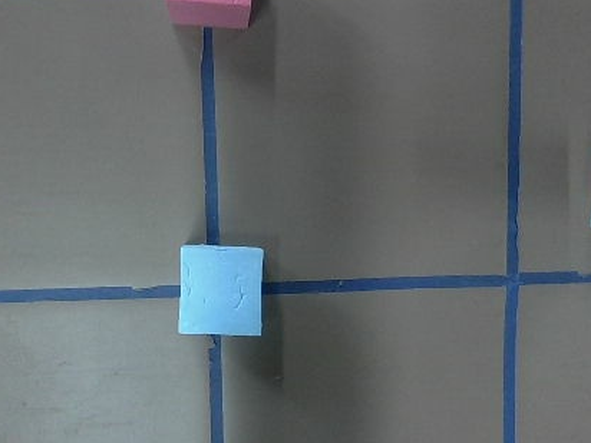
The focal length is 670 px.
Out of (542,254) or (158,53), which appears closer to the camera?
(158,53)

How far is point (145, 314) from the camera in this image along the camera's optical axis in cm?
51.2

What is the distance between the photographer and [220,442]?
52.0cm

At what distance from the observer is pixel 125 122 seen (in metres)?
0.508

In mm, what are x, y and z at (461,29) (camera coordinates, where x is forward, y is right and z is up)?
(541, 128, 149)

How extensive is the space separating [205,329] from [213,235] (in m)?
0.088

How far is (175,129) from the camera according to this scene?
51.3cm

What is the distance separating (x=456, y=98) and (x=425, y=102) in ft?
0.083

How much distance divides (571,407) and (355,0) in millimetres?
371

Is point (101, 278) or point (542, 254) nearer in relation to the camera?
point (101, 278)

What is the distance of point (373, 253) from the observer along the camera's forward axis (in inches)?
21.03

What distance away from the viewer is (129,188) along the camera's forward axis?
0.509m

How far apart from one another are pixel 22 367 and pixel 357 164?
30.8 cm

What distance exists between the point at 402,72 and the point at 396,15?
0.144 ft

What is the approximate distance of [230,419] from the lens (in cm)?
52.1

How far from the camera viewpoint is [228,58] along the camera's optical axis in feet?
1.697

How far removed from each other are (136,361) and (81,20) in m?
0.265

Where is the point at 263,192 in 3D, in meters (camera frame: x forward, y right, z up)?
(0.522, -0.025, 0.022)

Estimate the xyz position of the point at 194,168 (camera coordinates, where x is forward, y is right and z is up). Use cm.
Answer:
(51.5, -7.9, 4.1)

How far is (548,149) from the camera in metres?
0.551
